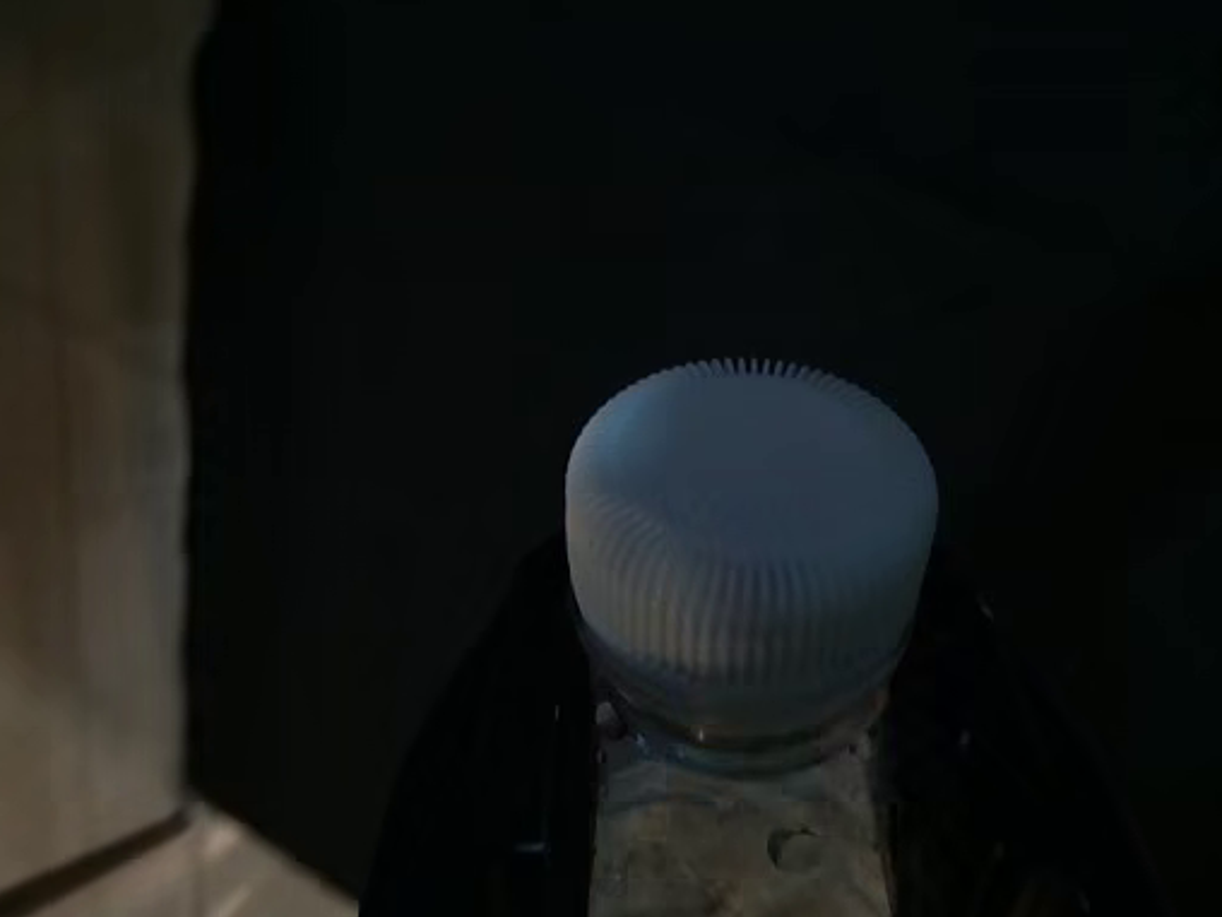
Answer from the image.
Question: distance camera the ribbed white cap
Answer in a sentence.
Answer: Seen from the camera, the ribbed white cap lies at a depth of 7.1 cm.

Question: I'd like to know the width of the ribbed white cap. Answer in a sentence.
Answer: The real-world width of the ribbed white cap is close to 2.7 cm.

